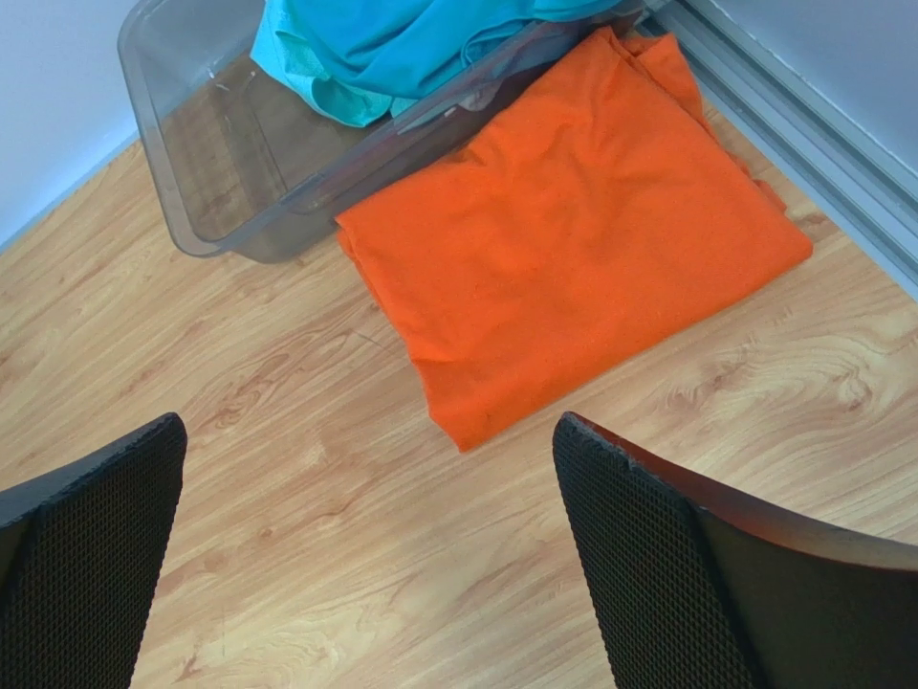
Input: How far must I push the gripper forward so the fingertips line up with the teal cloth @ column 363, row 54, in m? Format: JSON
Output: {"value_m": 0.355}
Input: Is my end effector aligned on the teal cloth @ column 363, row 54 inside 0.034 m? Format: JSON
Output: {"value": false}
